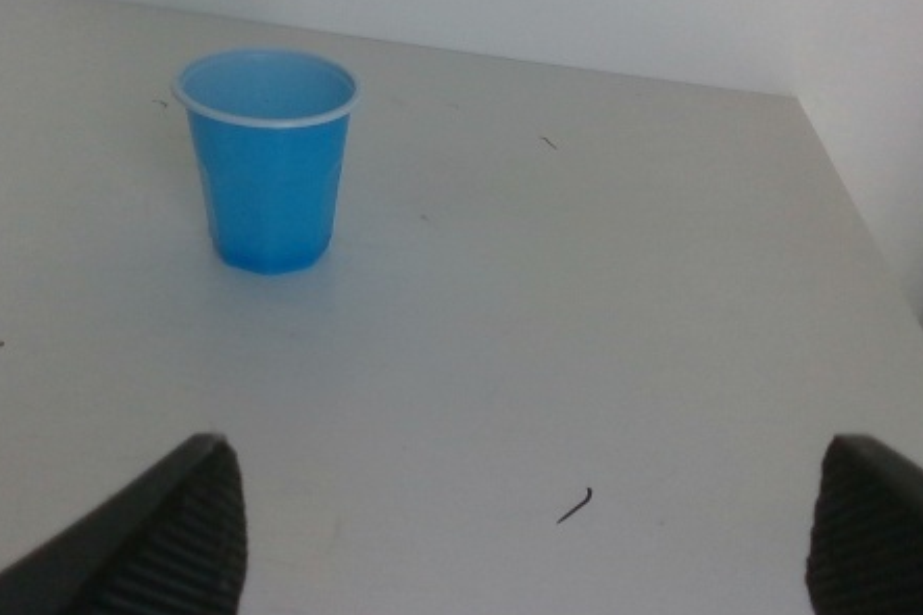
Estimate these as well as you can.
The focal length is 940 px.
How big is the cup at 269,99 along its longest side? (Unit: inches) No need to be exact. Digits only.

4

Would the cup at 269,99 make it through a 4 in-wide passage?

yes

what depth is the cup at 269,99 at
(Unit: inches) No need to be exact. Digits only.

16

